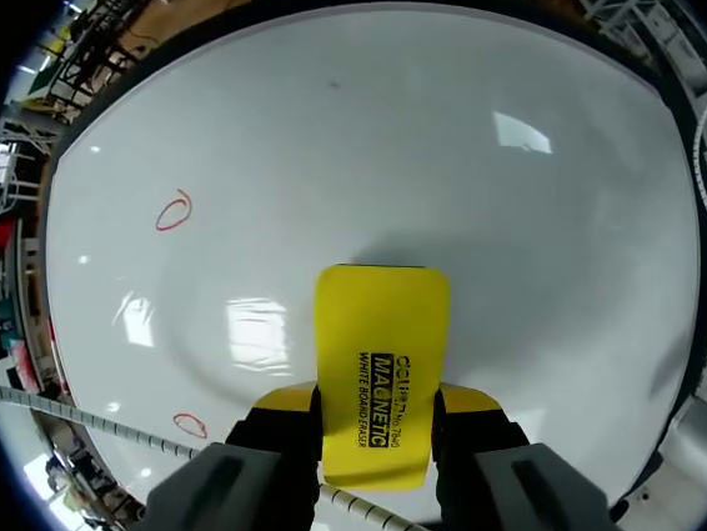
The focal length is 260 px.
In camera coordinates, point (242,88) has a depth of 13.8 centimetres.
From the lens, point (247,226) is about 13.9 centimetres away.
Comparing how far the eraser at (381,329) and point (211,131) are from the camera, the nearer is the eraser at (381,329).
